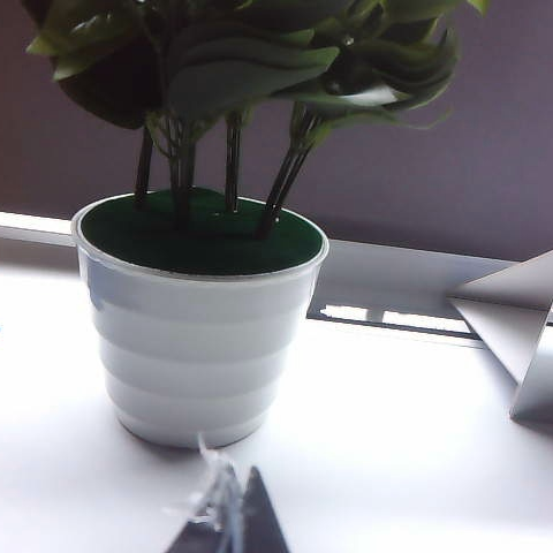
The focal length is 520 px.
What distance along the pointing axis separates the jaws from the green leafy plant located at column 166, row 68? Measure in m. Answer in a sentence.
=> In the pointing direction, the distance still to close between the jaws and the green leafy plant located at column 166, row 68 is 0.194 metres.
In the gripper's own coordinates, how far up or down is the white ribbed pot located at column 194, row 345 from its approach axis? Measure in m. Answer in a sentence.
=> The gripper's vertical error to the white ribbed pot located at column 194, row 345, expressed in its own frame, is 0.096 metres down.
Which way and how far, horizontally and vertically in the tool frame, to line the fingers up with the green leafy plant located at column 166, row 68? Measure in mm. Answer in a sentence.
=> Aligning the claw with the green leafy plant located at column 166, row 68 in the gripper's frame takes 50 millimetres left and 46 millimetres up.
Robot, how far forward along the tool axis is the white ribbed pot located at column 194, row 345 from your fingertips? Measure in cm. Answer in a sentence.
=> To be level with the white ribbed pot located at column 194, row 345, the gripper must still advance 17.3 centimetres.
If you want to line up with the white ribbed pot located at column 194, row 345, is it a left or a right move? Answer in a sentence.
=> The side of the gripper that the white ribbed pot located at column 194, row 345 is on is the left.
